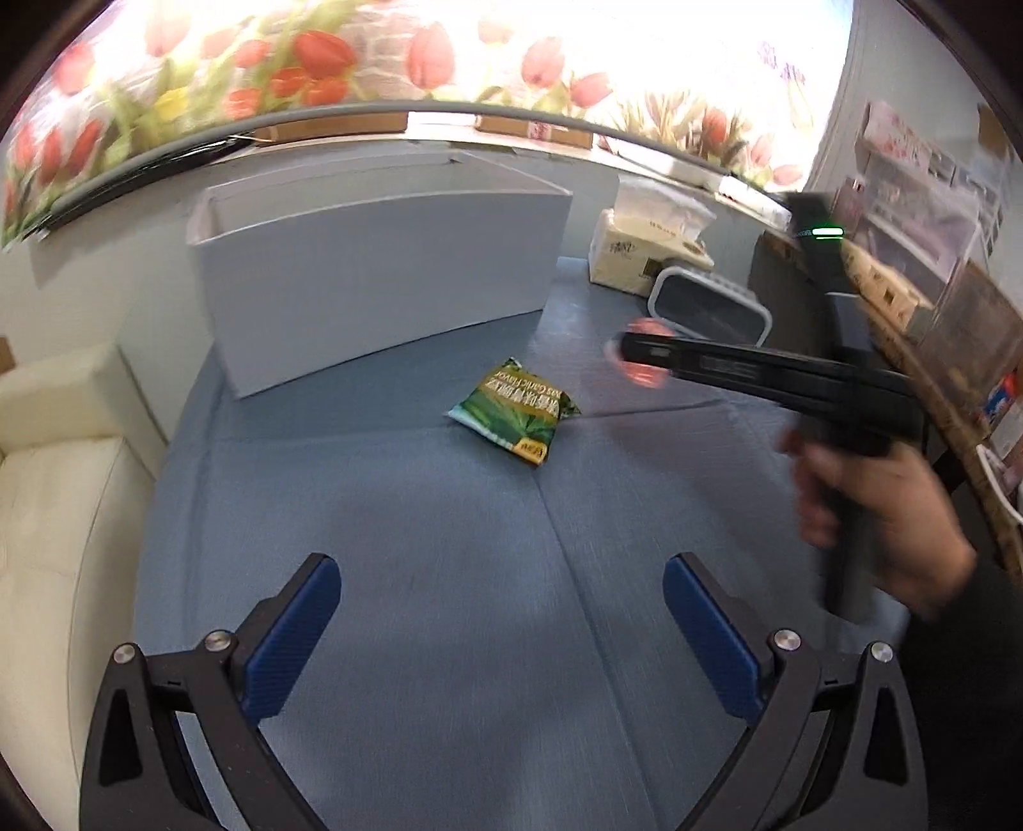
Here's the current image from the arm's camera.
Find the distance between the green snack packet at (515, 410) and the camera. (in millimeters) about 250 mm
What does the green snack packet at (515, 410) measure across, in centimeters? about 6.2 cm
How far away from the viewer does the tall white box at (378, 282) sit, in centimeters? about 24.4 cm
